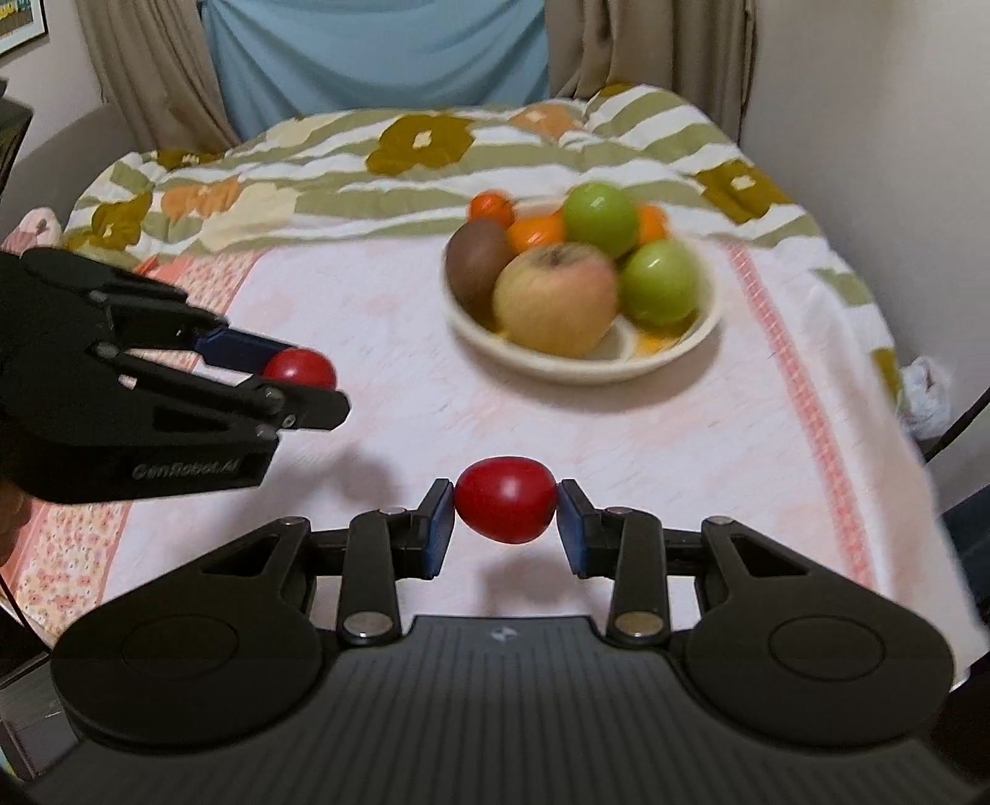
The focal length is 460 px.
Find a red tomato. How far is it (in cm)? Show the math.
Location: (507, 496)
Opposite edges: (505, 457), (505, 542)
Apparent size = 542 - 457 = 85 px
Physical size ≈ 2.6 cm
Depth = focal length × physical size / apparent size = 460 × 2.6 / 85 = 14.1 cm
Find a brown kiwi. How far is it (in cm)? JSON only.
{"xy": [479, 249], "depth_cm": 28.6}
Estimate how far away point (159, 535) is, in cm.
22.1
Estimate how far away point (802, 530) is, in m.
0.206
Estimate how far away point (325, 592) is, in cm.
19.8
